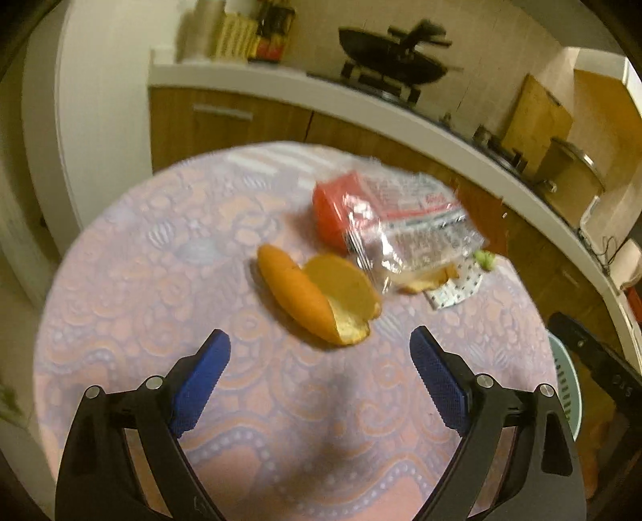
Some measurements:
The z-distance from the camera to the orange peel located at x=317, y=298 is 14.8 cm.
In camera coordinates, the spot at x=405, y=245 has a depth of 18.2 cm.
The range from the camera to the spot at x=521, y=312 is 25.0 cm.
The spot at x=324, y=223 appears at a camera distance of 19.7 cm.
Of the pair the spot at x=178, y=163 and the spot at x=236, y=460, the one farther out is the spot at x=178, y=163.
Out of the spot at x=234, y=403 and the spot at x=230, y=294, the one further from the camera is the spot at x=230, y=294.
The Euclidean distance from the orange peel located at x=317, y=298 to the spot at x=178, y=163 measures 54.2 cm.
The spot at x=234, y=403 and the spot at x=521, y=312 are 34.9 cm apart.
